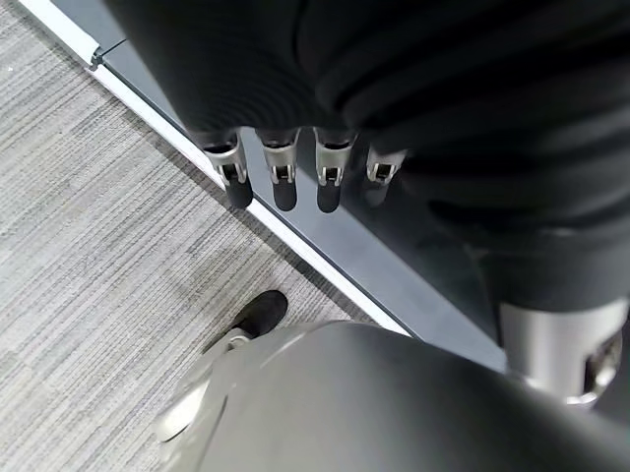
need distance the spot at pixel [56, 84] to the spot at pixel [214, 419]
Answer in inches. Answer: 28.9
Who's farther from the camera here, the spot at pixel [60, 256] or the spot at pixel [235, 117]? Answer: spot at pixel [60, 256]
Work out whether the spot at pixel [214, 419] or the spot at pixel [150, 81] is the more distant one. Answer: spot at pixel [150, 81]
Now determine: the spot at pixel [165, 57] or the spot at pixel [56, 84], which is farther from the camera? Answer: spot at pixel [56, 84]
